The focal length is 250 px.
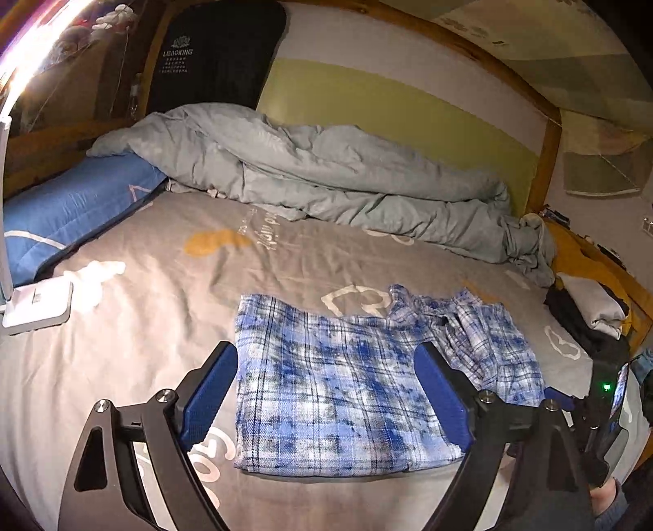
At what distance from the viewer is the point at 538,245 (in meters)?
0.741

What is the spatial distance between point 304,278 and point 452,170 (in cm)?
67.4

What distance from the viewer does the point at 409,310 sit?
0.345m

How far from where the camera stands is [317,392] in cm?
19.1

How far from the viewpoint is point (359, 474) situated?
0.487 ft

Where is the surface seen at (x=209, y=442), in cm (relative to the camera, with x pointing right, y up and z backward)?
(-9.1, -13.2, -15.1)

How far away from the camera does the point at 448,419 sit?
0.235ft

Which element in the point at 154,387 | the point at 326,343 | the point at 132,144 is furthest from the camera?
the point at 132,144

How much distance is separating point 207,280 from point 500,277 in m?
0.760

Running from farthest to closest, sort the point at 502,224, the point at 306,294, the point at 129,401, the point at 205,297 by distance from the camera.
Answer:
the point at 502,224 > the point at 306,294 > the point at 205,297 > the point at 129,401

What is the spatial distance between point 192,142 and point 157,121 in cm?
16.1

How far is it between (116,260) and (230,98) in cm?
79.2

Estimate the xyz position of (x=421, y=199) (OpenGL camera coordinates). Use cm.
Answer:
(28.3, 22.4, -68.4)

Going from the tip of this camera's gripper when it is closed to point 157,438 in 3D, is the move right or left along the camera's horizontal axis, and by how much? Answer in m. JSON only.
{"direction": "left", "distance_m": 0.047}

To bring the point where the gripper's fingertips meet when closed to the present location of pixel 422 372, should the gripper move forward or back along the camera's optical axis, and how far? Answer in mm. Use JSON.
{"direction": "back", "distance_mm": 28}

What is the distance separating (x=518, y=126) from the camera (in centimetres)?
83.6

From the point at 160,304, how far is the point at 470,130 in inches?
49.84

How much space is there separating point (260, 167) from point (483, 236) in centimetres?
70.4

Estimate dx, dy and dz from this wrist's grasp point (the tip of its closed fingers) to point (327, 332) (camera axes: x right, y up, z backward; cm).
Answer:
(0.2, -3.0, -15.1)

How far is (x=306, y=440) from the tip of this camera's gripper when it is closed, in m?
0.091

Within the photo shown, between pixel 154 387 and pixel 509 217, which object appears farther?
pixel 509 217

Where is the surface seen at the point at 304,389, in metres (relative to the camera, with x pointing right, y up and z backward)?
(-0.017, -0.092, -0.190)

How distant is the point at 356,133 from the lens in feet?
2.093

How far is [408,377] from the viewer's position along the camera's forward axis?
0.801ft

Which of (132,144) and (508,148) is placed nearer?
(132,144)

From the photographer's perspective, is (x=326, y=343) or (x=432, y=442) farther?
(x=326, y=343)

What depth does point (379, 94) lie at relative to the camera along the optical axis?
805 mm
